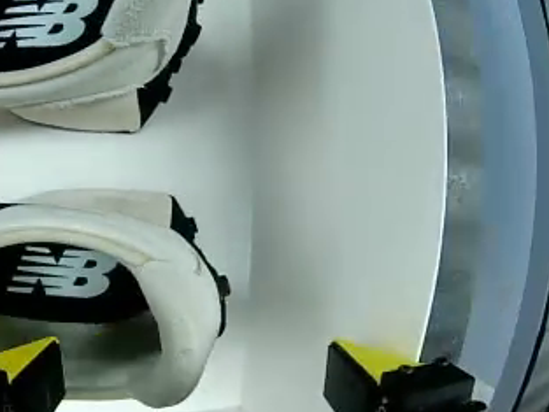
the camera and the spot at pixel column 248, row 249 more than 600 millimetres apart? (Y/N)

N

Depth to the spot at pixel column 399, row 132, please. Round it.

11 centimetres

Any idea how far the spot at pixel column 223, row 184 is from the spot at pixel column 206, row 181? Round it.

1 centimetre

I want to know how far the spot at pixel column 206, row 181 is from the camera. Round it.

21 centimetres

